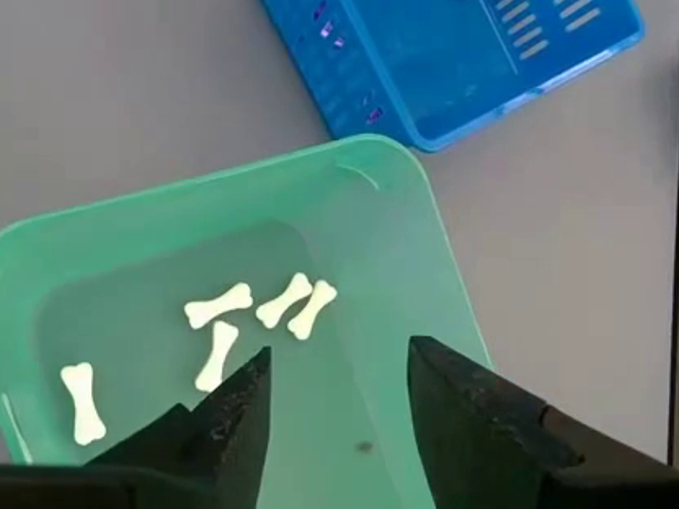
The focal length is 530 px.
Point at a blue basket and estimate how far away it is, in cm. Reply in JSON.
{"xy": [421, 59], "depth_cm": 25.7}
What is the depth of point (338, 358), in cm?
21.9
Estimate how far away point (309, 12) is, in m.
0.194
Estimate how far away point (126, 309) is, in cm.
18.7
